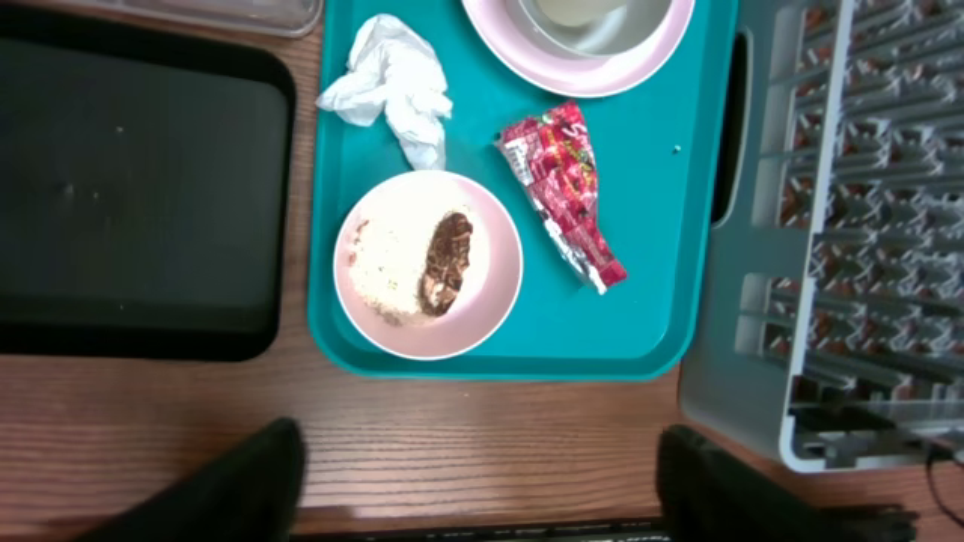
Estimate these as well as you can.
- the small pink bowl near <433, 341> horizontal side vs hand: left
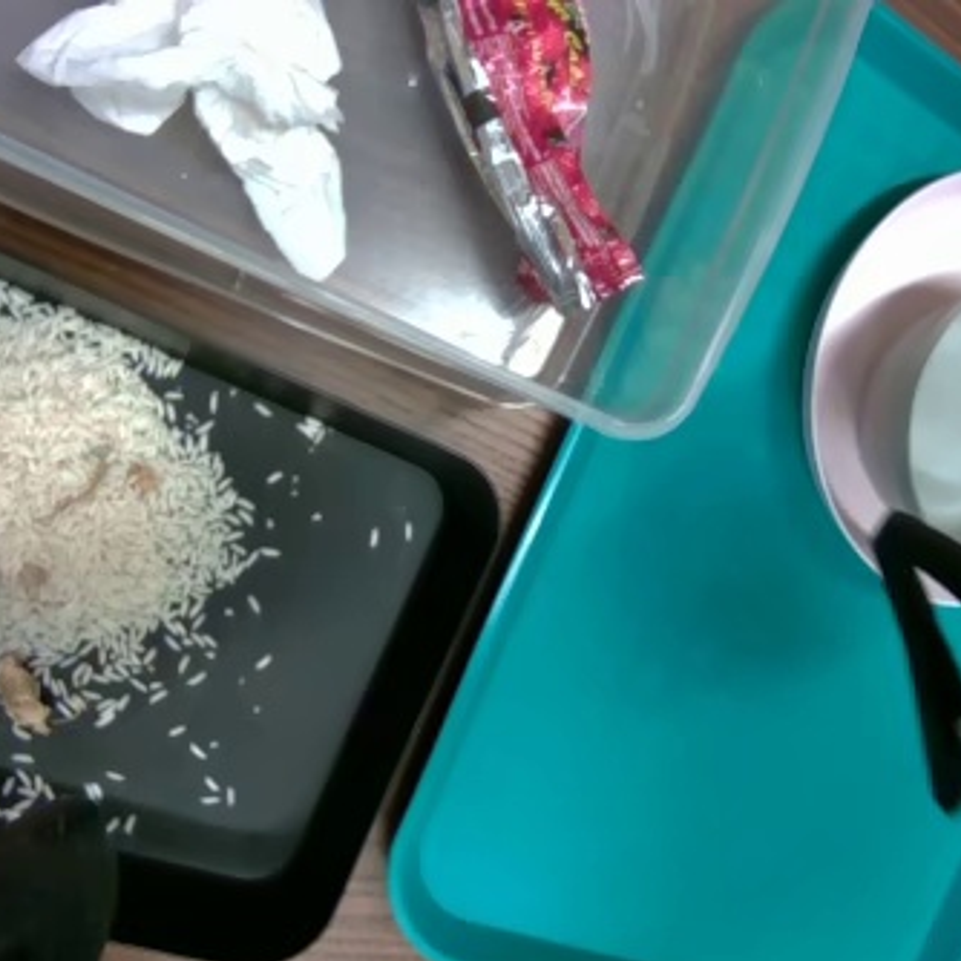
- the tissue near <133, 53> horizontal side vs hand: left
